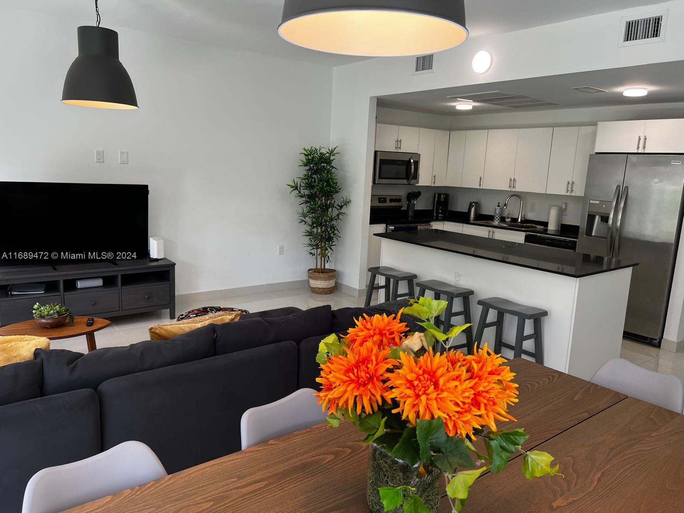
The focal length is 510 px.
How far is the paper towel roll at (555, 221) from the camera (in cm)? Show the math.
Endpoints: (556, 205), (553, 232)
True span ~ 34.9 cm
Apparent span = sqrt((556 - 553)**2 + (232 - 205)**2) = 27 px
Distance = focal length * true span / apparent span = 510 * 34.9 / 27 = 659.2 cm
